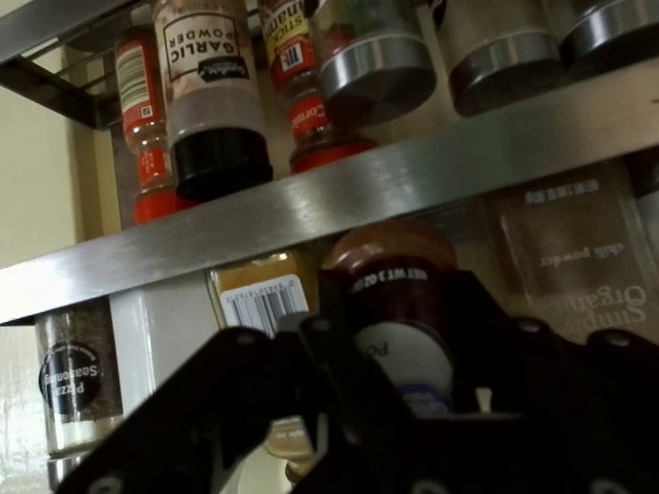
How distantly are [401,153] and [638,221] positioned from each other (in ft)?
0.245

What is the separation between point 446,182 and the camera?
0.161m

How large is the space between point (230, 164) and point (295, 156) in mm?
39

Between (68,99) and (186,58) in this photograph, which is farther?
(68,99)

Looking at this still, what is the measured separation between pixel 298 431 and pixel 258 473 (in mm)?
65

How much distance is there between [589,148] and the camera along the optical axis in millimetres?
150

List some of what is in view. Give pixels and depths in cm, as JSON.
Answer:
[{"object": "garlic powder bottle", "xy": [213, 90], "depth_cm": 20.9}, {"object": "chili powder jar", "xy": [570, 261], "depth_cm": 16.1}, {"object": "topmost shelf", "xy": [283, 213], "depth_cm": 17.7}, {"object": "pizza seasoning jar", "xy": [79, 377], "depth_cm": 21.7}]

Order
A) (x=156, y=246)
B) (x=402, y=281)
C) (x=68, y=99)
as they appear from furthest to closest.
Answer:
(x=68, y=99)
(x=156, y=246)
(x=402, y=281)

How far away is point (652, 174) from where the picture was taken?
6.94 inches

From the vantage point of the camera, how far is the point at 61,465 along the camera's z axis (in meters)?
0.211

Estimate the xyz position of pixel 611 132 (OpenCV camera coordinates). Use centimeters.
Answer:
(8.0, -3.2, 14.8)

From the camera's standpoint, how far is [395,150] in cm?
16.7

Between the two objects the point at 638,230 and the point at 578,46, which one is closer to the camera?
the point at 638,230

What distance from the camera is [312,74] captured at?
227 mm

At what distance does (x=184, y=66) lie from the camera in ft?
0.694

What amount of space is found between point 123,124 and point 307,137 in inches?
3.87

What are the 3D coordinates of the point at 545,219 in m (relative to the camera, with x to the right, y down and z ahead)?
(0.068, -0.009, 0.164)

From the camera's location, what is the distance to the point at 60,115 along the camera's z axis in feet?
1.008
